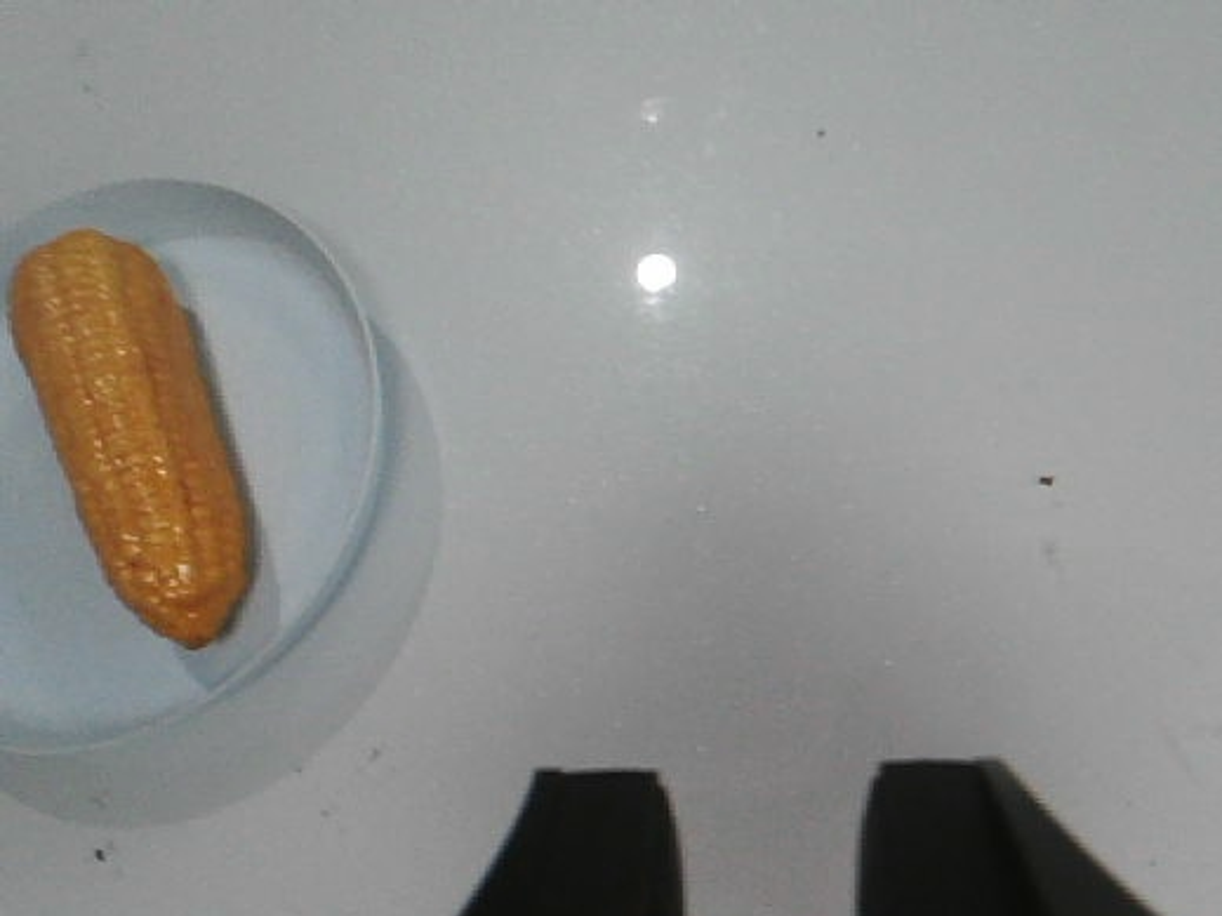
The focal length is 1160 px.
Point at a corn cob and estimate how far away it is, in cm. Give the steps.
Location: (102, 330)
Edges: (66, 234), (214, 636)
Span in pixels = sqrt((214 - 66)**2 + (636 - 234)**2) = 428 px
True span ~ 13.4 cm
Depth = focal length * true span / span in pixels = 1160 * 13.4 / 428 = 36.3 cm
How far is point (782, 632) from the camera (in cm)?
32.8
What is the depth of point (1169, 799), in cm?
29.9
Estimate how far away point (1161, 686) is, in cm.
30.7
